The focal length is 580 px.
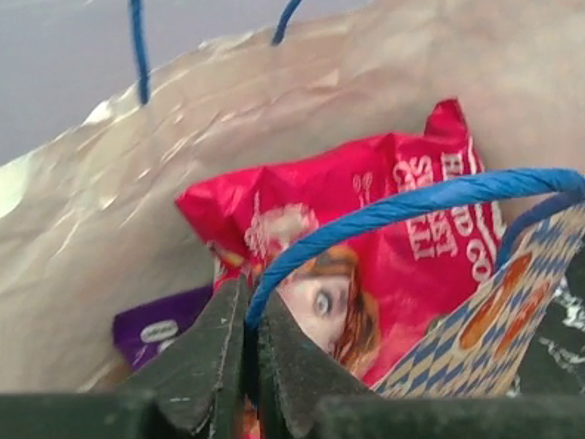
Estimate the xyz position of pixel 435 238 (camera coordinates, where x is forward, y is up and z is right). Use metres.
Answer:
(0.260, -0.009, 0.063)

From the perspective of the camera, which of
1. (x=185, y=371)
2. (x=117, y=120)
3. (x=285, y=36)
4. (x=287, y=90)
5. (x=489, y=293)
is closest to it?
(x=185, y=371)

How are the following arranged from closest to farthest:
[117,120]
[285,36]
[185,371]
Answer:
[185,371] → [117,120] → [285,36]

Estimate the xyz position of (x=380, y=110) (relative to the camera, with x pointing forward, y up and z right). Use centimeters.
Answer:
(34.3, 6.4, 5.1)

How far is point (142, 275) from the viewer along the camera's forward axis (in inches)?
12.28

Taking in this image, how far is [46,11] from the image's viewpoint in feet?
0.885

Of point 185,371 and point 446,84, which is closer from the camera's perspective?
point 185,371

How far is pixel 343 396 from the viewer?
3.16 inches

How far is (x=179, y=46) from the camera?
314 mm

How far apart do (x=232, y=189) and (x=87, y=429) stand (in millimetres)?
244

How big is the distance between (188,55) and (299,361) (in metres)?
0.202

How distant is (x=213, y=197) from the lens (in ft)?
0.882

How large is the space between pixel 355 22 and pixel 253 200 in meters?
0.102

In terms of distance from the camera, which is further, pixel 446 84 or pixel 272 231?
pixel 446 84

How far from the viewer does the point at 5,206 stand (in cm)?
21.9

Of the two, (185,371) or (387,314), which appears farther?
(387,314)

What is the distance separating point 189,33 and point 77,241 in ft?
0.426

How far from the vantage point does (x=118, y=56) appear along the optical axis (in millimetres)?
303

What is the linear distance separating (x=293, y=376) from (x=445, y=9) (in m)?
0.268

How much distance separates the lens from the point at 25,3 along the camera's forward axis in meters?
0.263

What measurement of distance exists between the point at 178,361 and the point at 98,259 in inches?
7.71

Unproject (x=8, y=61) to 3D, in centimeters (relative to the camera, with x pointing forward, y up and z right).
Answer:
(27.8, 7.8, -14.1)

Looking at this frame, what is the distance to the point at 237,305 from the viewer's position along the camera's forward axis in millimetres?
127
